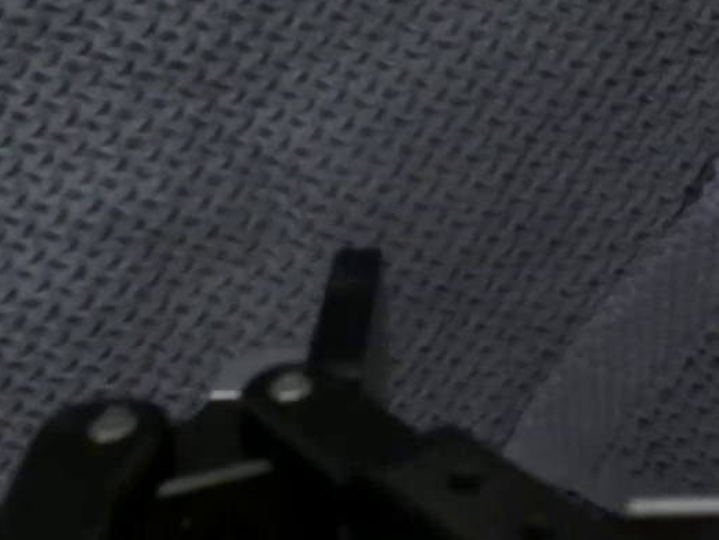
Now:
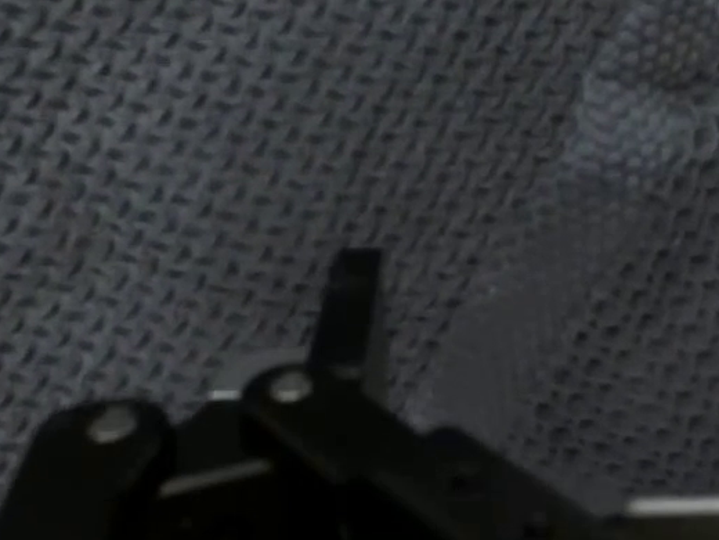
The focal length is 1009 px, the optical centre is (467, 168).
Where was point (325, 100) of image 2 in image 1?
[486, 125]
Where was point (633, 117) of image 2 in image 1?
out of view
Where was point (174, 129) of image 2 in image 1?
[355, 136]
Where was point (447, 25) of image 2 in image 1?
[600, 72]
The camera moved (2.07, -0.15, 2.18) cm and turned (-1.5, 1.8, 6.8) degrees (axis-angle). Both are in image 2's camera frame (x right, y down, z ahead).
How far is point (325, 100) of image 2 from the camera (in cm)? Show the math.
Same point in image 1: (486, 125)
Lens distortion: small
With the camera's turn undone = (486, 125) rotated by (1.5, -1.8, -6.8) degrees = (448, 98)
Disparity in x = 448 − 325 = 123 px
Pixels from centre = 448 − 467 = -19 px
Depth = (focal length × move right − pixels from centre × move ahead) / disparity = (1009 × 2.07 − (-19) × 2.18) / 123 = (2088.63 − (-41.42)) / 123 = 2130.05 / 123 = 17.3 cm
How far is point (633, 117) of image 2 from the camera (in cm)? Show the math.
Same point in image 1: out of view, so can't triangulate
Depth by eye ≈ 17.0 cm
